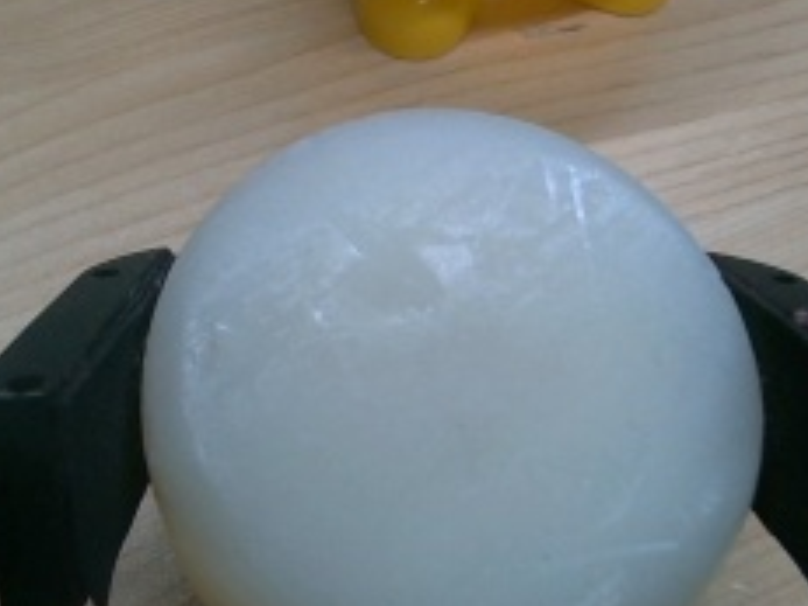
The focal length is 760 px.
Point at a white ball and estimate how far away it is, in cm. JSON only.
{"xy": [456, 422], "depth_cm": 7.0}
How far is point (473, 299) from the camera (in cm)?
7.4
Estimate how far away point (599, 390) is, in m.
0.072
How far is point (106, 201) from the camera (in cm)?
16.0
